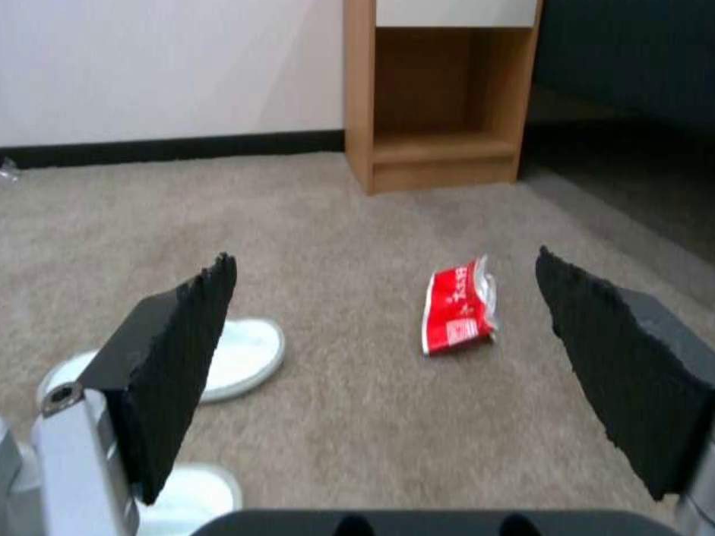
Q: How far into the scene is the nightstand at (442, 96), counting from the camera?
A: 112.9 centimetres
Q: Compute the depth of point (670, 40) in camera coordinates.
A: 57.1 centimetres
Q: Camera-wise, the snack packet at (458, 306) or point (234, 502), which is closer?
A: point (234, 502)
Q: what is distance between the nightstand at (442, 96) and the snack packet at (458, 306)
A: 77.1 centimetres
Q: I need to know: is point (385, 68) nearer the camera than point (496, 375) is? (Y/N)
A: N
